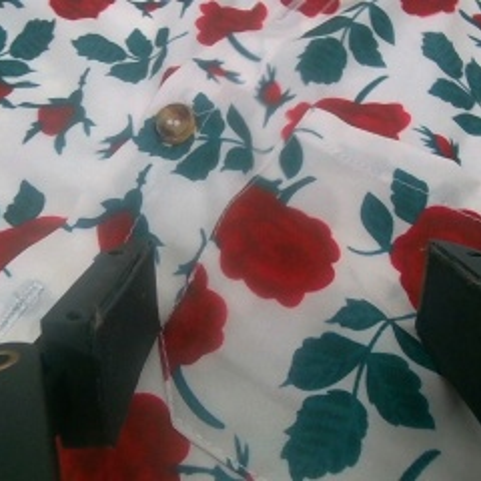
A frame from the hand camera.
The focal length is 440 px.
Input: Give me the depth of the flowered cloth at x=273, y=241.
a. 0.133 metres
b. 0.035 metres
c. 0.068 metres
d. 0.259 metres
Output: a
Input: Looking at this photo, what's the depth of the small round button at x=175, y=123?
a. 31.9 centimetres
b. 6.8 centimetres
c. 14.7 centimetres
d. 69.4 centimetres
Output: c
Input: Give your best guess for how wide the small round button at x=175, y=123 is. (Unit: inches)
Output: 0.5 inches.
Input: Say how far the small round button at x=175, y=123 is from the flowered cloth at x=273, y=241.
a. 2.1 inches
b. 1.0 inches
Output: a
